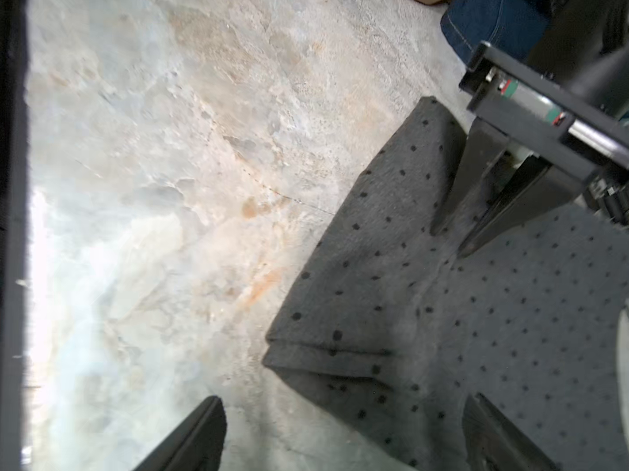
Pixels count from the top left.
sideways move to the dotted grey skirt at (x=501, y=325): 11.9 centimetres to the right.
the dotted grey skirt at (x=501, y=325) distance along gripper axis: 10.5 centimetres.
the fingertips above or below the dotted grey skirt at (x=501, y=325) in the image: Below.
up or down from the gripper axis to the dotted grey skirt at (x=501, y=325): Down.
